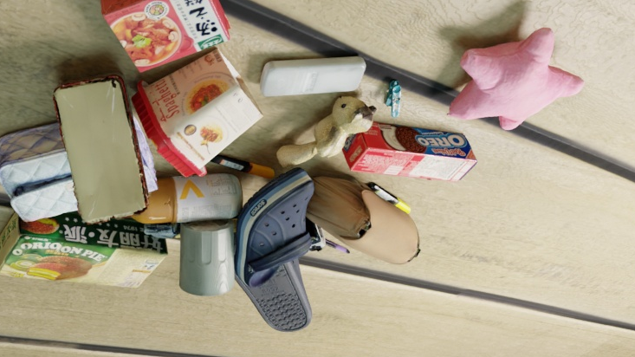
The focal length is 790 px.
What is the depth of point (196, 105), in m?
0.92
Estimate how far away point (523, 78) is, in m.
1.04
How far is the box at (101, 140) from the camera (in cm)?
94.0
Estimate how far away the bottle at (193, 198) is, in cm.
115.7
